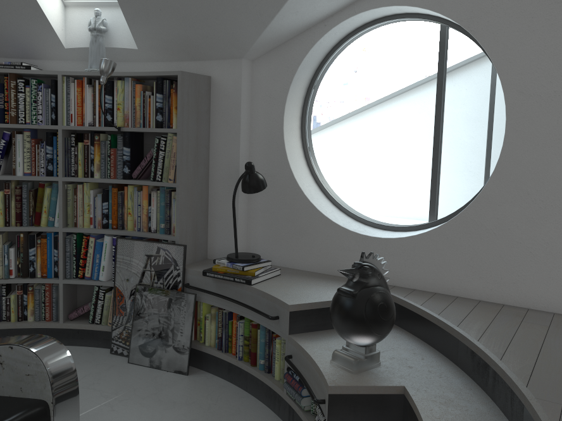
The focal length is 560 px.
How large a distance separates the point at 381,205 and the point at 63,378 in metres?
22.0

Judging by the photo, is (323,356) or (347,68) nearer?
(323,356)

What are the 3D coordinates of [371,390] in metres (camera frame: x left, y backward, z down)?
(-0.41, -2.56, 0.81)

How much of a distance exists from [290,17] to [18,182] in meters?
2.41

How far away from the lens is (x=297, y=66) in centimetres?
385

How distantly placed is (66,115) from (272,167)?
156cm

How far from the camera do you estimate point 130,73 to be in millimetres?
3925

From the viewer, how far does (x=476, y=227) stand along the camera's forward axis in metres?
3.36

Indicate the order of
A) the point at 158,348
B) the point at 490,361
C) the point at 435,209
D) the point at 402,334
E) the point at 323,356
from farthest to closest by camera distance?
the point at 435,209, the point at 158,348, the point at 402,334, the point at 323,356, the point at 490,361

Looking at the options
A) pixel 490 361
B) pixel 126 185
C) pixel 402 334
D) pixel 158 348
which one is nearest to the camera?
pixel 490 361

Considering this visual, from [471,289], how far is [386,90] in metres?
32.7

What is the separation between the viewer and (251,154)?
162 inches

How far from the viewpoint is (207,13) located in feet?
11.8

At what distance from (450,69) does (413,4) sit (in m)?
37.7

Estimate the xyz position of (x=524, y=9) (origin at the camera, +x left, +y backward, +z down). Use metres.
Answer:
(-1.35, -3.11, -1.12)

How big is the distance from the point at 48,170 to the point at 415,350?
288 centimetres

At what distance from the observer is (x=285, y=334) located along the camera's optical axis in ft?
10.5

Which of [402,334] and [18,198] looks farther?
[18,198]

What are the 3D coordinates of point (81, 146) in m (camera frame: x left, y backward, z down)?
(1.48, -4.10, -0.47)

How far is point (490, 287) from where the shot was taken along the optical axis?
3.35m

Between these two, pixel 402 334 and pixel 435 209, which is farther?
pixel 435 209

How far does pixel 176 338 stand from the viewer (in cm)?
386

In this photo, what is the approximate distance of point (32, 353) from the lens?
2473 millimetres
